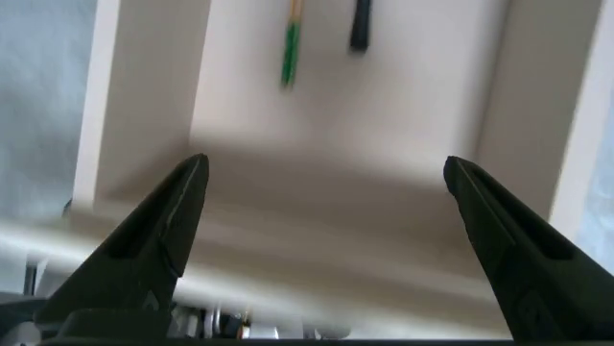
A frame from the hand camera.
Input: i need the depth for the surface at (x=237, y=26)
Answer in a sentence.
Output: The depth of the surface at (x=237, y=26) is 0.367m.
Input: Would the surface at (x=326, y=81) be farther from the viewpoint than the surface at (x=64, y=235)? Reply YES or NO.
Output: YES.
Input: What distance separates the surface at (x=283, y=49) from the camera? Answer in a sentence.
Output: The surface at (x=283, y=49) is at a depth of 0.370m.
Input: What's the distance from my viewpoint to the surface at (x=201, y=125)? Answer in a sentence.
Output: The estimated depth of the surface at (x=201, y=125) from the camera is 0.380m.
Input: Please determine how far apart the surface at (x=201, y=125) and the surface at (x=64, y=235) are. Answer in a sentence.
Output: The Euclidean distance from the surface at (x=201, y=125) to the surface at (x=64, y=235) measures 0.192m.
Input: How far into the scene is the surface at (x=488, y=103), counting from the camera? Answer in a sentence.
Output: In camera coordinates, the surface at (x=488, y=103) has a depth of 0.352m.
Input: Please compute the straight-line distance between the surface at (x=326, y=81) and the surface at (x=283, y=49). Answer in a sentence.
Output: Taking depth into account, the surface at (x=326, y=81) and the surface at (x=283, y=49) are 0.063m apart.
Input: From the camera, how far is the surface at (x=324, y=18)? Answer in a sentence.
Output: The surface at (x=324, y=18) lies at roughly 0.366m from the camera.
